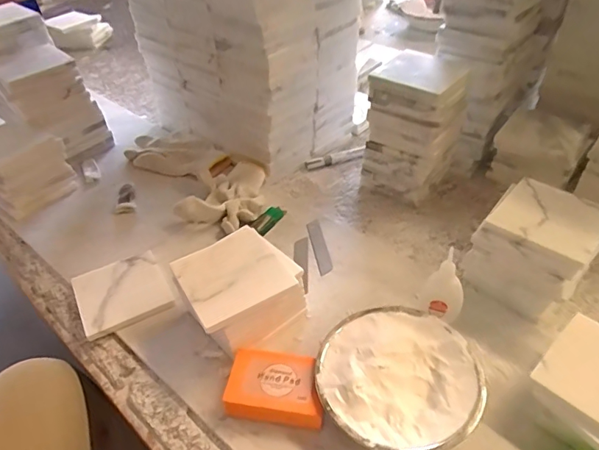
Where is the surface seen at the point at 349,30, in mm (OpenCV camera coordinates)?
(76, -293, 718)

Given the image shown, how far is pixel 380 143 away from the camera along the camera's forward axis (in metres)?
0.67

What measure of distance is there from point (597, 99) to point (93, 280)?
2.476ft

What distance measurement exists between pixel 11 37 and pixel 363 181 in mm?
594

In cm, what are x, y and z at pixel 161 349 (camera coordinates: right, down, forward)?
(-15.1, 13.7, 51.3)

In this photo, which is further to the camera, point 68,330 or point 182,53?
point 182,53

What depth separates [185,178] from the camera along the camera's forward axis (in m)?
0.76

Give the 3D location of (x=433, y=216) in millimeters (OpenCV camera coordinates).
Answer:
(192, -12, 669)

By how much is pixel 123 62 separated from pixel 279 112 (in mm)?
661

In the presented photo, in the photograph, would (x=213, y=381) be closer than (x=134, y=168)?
Yes

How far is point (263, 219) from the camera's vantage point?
658 mm

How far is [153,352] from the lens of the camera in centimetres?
51.2

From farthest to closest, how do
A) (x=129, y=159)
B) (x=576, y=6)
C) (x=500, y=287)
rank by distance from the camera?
(x=129, y=159) → (x=576, y=6) → (x=500, y=287)

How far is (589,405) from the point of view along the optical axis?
0.39m

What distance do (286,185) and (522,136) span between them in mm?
349

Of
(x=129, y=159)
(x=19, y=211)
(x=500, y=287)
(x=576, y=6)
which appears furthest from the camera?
(x=129, y=159)

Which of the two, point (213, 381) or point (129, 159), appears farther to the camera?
point (129, 159)

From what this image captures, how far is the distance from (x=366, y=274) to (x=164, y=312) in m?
0.24

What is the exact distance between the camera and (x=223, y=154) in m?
0.78

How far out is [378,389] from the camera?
421 millimetres

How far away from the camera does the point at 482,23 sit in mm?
620

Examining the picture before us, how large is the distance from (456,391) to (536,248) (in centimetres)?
16.5

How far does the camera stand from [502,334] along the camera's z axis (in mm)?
508
